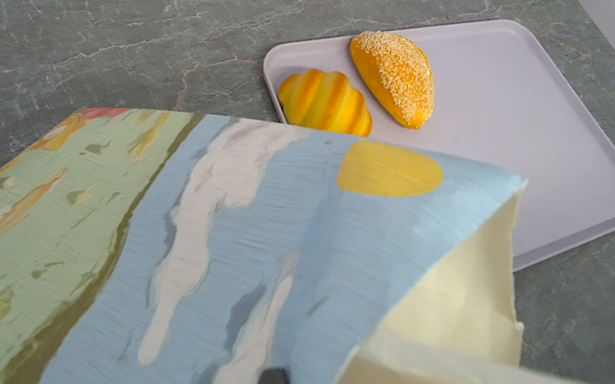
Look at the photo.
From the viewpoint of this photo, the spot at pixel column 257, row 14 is 47.4 centimetres away.
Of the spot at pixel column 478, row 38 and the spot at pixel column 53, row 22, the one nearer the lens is the spot at pixel column 53, row 22.
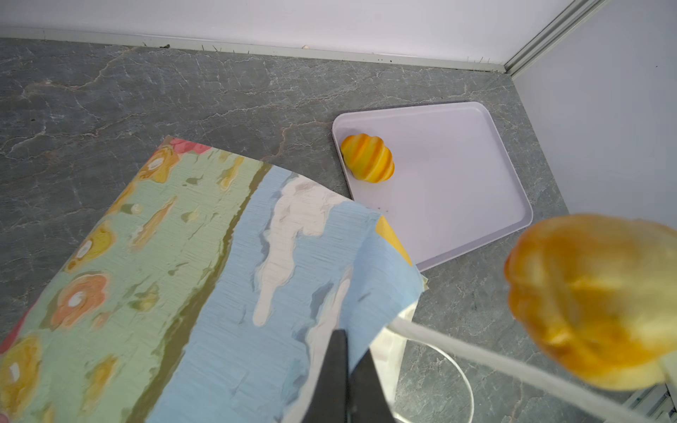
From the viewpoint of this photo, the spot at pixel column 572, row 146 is 54.9 centimetres away.
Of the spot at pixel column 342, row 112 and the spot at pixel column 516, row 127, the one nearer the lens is the spot at pixel column 342, row 112.
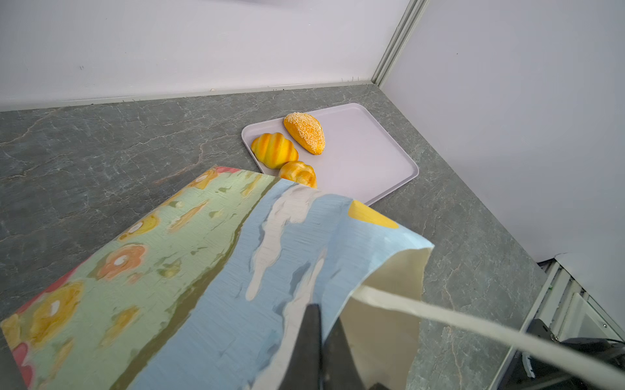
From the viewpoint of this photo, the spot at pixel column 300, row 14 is 51.4 centimetres away.
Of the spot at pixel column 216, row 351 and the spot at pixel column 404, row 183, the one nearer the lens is the spot at pixel column 216, row 351.
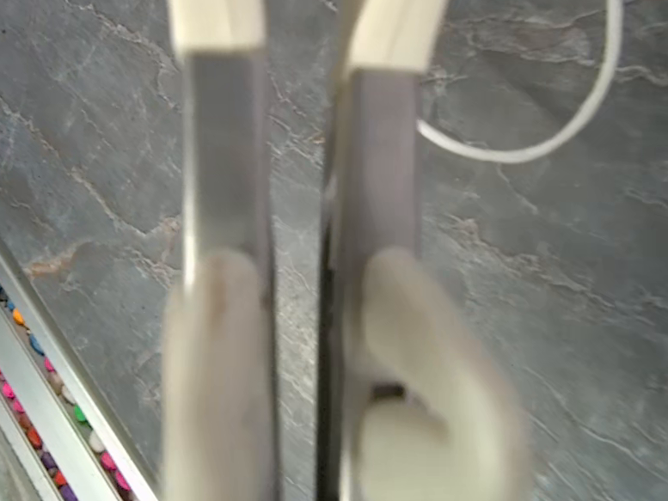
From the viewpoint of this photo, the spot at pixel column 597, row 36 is 20.3 centimetres away.
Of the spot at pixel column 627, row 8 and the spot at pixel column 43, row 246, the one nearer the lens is the spot at pixel column 627, row 8.
